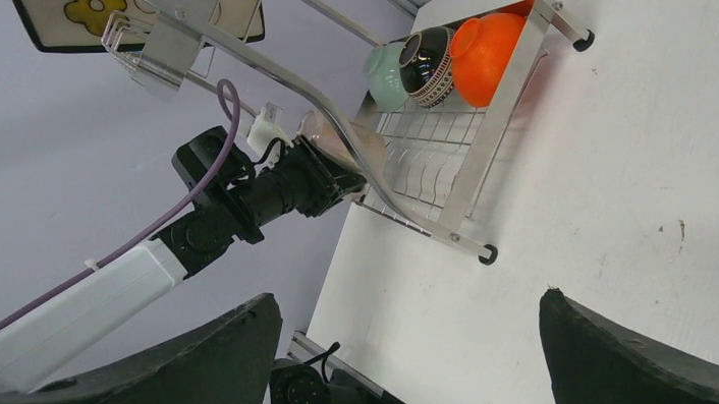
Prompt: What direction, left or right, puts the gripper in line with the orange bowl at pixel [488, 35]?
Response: Right.

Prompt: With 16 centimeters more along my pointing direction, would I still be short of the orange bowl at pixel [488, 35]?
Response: Yes.

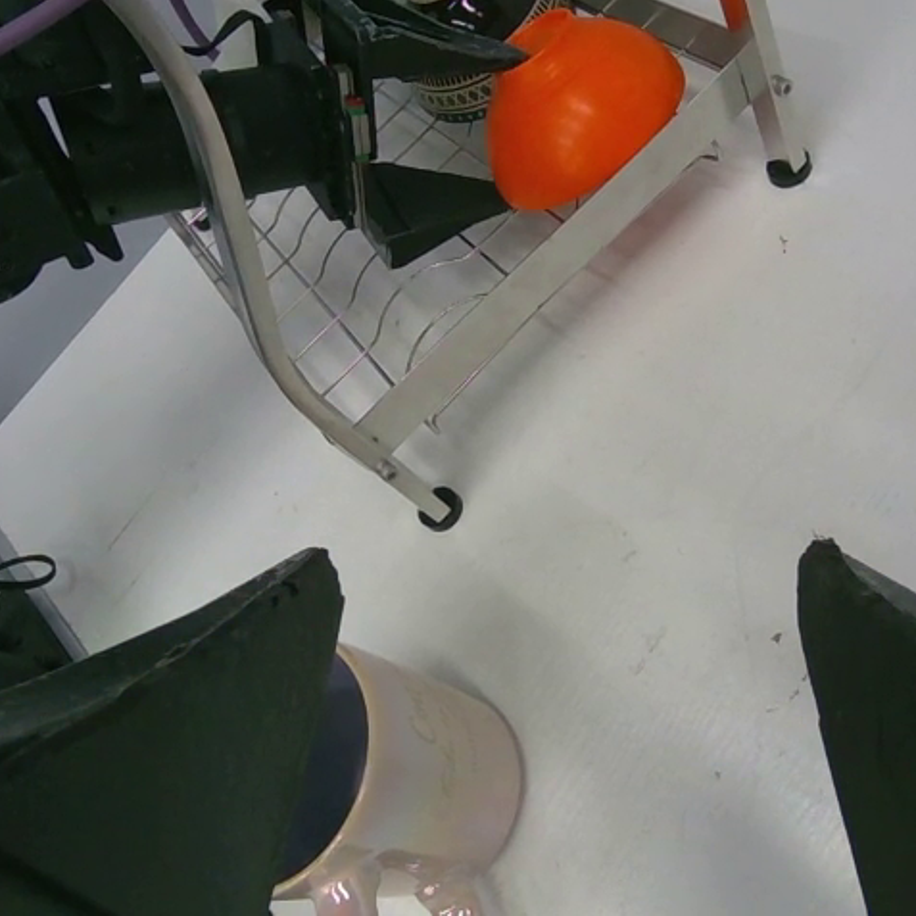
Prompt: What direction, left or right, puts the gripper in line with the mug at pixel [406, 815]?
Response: Left.

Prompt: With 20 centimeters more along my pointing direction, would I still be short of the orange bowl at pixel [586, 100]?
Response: Yes.

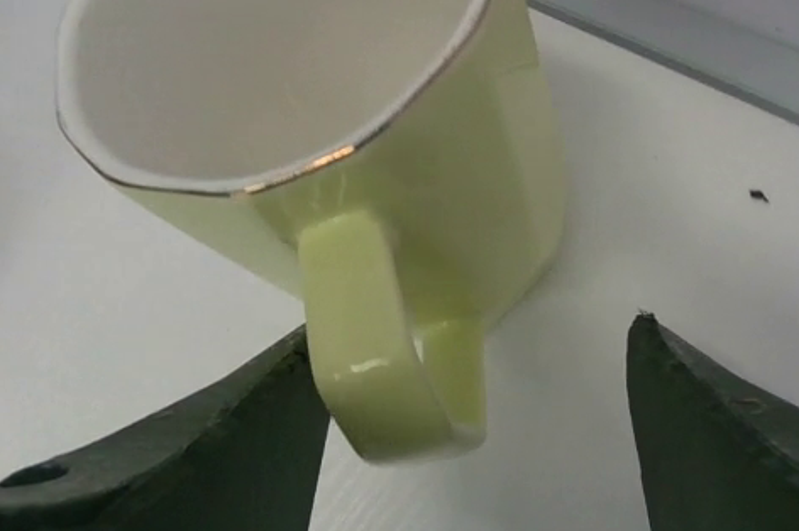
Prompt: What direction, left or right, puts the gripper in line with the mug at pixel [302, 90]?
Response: Left.

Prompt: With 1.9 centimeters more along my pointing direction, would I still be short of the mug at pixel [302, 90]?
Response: Yes.

